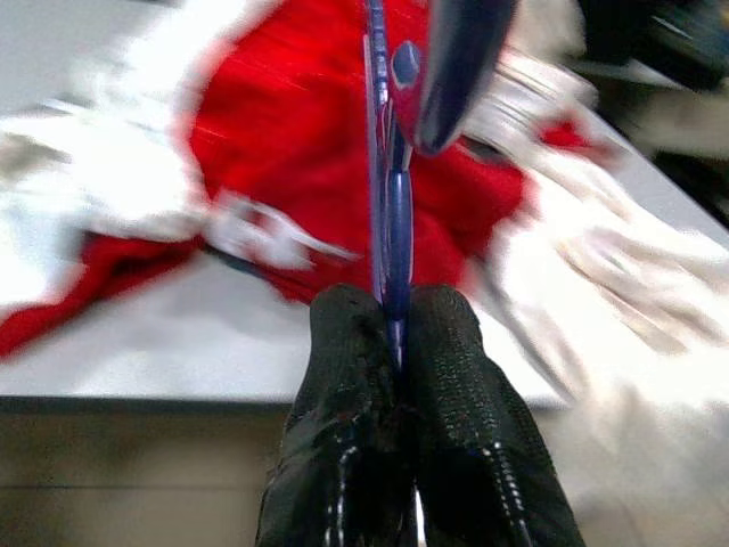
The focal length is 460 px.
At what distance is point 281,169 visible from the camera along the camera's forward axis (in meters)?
0.27

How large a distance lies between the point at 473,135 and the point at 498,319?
161 millimetres

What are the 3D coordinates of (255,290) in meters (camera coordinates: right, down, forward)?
(-0.067, 0.012, 0.289)

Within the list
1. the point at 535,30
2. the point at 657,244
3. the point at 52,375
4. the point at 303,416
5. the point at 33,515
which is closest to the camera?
the point at 303,416

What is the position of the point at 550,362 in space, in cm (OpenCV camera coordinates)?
(11.7, 5.7, 28.4)

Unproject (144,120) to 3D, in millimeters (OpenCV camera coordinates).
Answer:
(-139, -97, 294)

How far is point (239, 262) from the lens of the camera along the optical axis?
11.95 inches

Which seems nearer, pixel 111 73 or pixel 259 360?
pixel 259 360

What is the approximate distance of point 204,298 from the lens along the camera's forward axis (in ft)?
0.91

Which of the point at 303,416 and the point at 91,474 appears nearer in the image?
the point at 303,416

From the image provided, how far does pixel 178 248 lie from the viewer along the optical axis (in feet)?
0.90

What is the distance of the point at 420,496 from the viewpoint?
60 mm

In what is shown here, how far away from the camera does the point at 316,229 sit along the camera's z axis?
0.851ft

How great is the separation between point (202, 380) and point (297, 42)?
25.4 cm

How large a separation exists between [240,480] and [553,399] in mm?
754

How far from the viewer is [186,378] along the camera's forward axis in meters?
0.23

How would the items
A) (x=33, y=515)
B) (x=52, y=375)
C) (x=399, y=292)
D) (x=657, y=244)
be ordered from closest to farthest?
(x=399, y=292), (x=52, y=375), (x=657, y=244), (x=33, y=515)

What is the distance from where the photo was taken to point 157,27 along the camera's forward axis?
0.33 m

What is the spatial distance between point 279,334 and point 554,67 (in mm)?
318

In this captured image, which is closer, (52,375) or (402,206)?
(402,206)

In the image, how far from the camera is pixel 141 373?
0.23 m

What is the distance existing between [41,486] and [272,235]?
0.85 m

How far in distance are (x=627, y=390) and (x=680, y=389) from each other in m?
0.05
